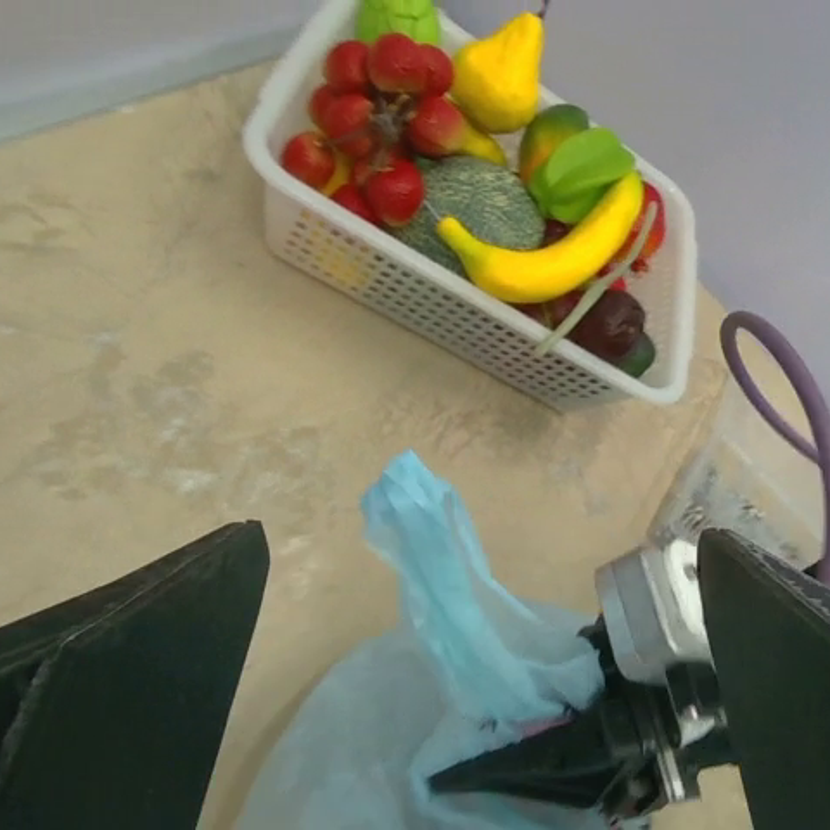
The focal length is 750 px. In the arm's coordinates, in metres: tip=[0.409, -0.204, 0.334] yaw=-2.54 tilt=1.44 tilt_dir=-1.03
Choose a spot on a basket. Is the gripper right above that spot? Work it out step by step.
Basket: pixel (414, 303)
Going straight down, the gripper lands at: (217, 766)
Gap right in the picture ≈ 0.061 m
Gap up in the picture ≈ 0.299 m
Picture right, in the arm's axes = (cos(yaw), sin(yaw)) = (cos(-2.54), sin(-2.54)) = (-0.824, -0.566)
Picture up, in the arm's axes = (-sin(yaw), cos(yaw)) = (0.566, -0.824)
Move = gap right × picture right + gap up × picture up = 0.061 × (-0.824, -0.566) + 0.299 × (0.566, -0.824) = (0.119, -0.281) m
New position = tip + move = (0.409, -0.204) + (0.119, -0.281) = (0.528, -0.485) m
Length of the move = √(0.119² + (-0.281)²) = 0.305 m
Lined up (within 0.02 m)? 0.305 ≥ 0.02, so no
